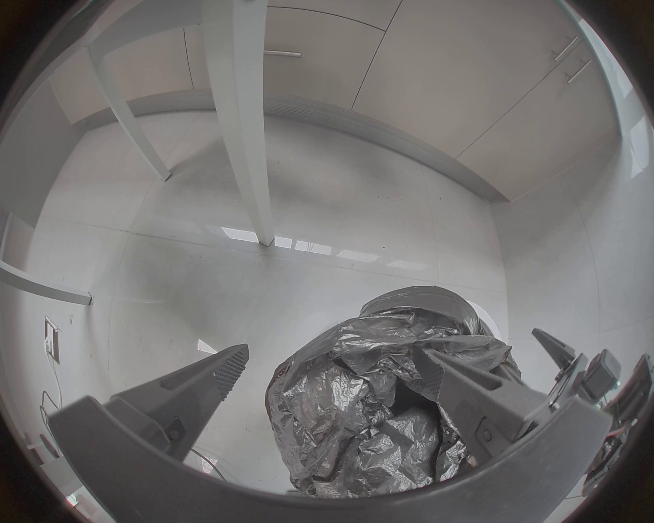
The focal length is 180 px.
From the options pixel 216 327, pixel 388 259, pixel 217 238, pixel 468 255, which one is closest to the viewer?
pixel 216 327

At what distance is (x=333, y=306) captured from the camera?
35.4 cm

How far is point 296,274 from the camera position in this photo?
0.35 meters

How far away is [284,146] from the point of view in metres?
0.43

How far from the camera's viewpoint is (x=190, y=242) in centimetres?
31.3

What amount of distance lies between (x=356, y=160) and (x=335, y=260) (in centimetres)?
32.4

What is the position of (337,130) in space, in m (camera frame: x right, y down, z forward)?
(0.036, -0.435, 0.503)

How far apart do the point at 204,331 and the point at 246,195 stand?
264 mm

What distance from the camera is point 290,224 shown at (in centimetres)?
37.9

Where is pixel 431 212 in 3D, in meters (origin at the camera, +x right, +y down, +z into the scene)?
(0.339, -0.160, 0.509)

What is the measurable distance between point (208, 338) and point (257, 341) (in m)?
0.10

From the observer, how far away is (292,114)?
0.46 metres

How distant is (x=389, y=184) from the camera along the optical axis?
0.49 metres

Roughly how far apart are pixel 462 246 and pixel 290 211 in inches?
22.18

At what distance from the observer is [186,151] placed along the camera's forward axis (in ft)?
1.17

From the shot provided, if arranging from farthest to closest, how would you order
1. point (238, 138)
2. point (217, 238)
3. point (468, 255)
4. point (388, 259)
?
point (468, 255) → point (388, 259) → point (217, 238) → point (238, 138)

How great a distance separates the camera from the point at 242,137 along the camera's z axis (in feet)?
0.36

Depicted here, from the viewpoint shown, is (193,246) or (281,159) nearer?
(193,246)

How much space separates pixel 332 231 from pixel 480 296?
56.2 centimetres

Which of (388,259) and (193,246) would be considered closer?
(193,246)

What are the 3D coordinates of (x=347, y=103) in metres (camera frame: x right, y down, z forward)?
(0.053, -0.416, 0.365)

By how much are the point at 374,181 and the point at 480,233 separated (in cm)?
50.6

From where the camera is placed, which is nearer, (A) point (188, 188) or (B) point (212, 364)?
(B) point (212, 364)
